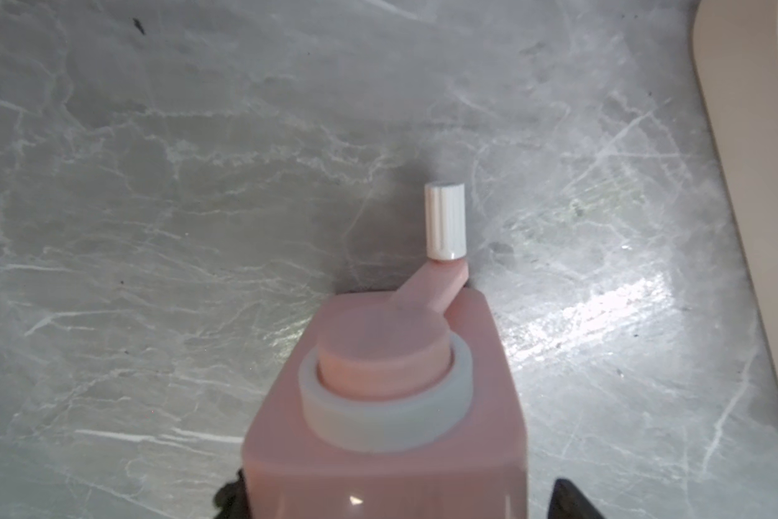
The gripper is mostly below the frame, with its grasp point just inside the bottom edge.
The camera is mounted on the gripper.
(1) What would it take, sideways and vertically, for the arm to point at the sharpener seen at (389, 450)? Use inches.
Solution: left by 0.2 in, up by 1.1 in
